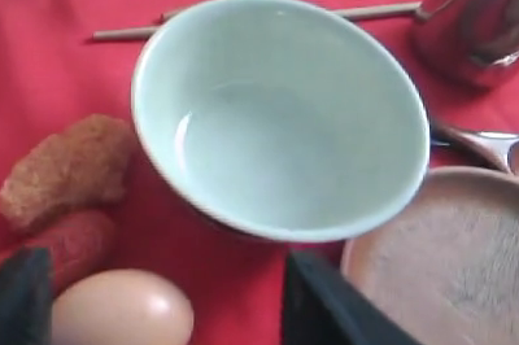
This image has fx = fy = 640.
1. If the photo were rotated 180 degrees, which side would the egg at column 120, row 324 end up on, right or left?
right
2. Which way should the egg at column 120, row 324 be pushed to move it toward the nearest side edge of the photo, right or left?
left
